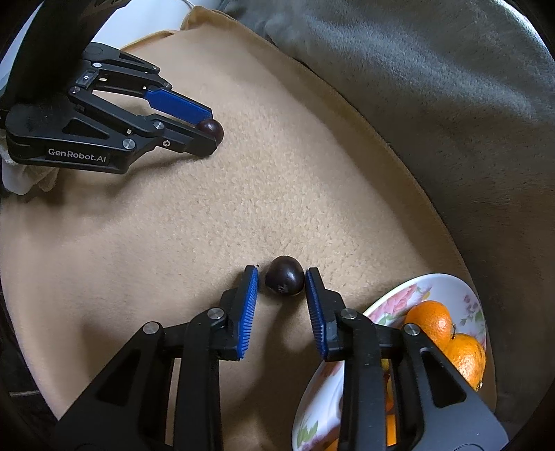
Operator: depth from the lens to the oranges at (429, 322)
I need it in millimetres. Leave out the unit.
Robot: 87
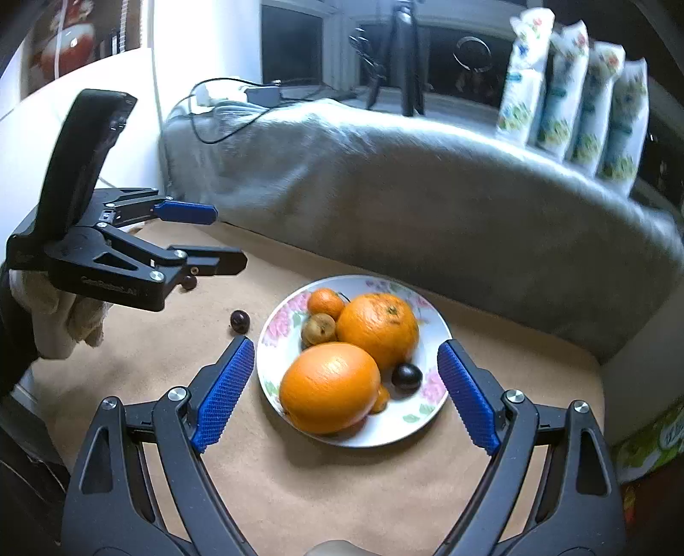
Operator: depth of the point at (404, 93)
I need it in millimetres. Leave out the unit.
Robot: 264
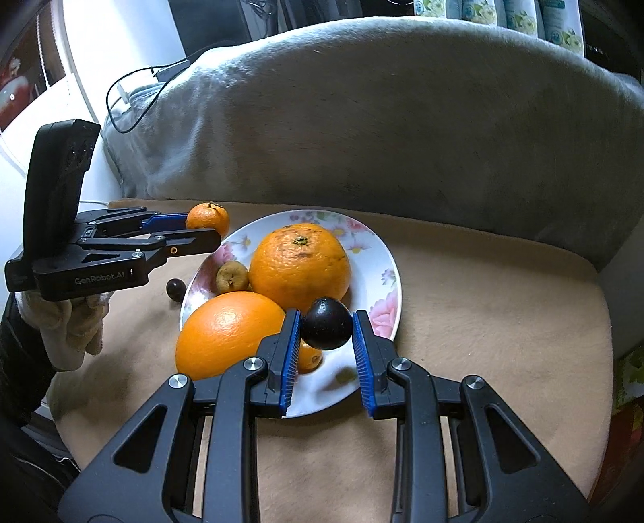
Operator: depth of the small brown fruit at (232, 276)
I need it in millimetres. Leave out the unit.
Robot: 172
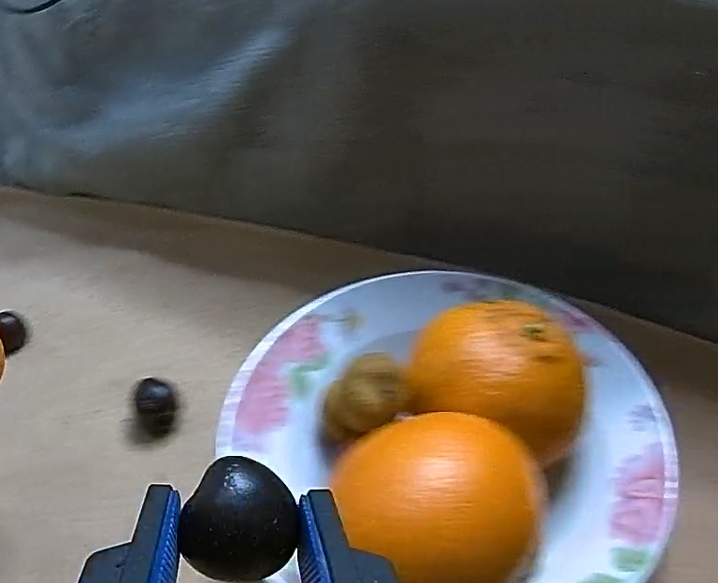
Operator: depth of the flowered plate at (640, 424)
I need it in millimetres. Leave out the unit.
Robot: 212
